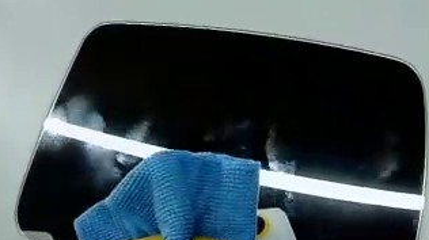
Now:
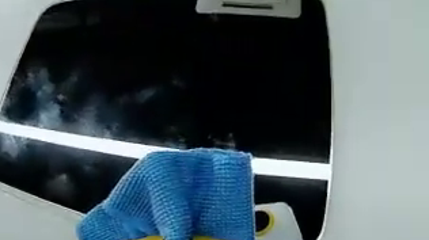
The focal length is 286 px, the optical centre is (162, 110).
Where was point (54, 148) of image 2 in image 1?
hidden
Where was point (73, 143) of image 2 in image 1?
hidden
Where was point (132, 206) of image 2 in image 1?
on the gripper
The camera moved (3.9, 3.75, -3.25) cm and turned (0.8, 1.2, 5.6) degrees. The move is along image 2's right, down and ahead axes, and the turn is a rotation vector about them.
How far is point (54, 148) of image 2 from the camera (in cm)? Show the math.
Same point in image 1: hidden, so can't triangulate
Estimated depth ~ 17.4 cm
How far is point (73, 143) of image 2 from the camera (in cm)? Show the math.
Same point in image 1: hidden, so can't triangulate
Estimated depth ~ 17.1 cm
